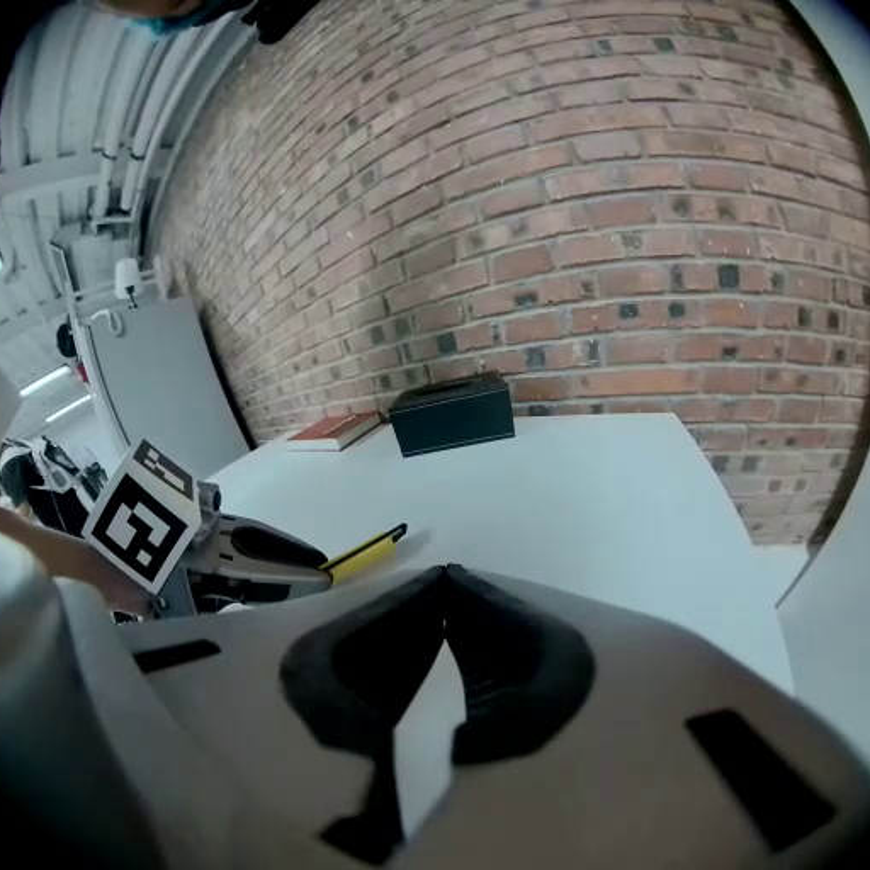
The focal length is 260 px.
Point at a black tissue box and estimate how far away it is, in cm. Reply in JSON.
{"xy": [459, 412], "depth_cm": 40.7}
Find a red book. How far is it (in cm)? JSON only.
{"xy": [332, 434], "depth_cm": 59.1}
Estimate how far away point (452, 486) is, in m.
0.342
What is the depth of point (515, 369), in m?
0.482
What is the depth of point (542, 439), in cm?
40.0
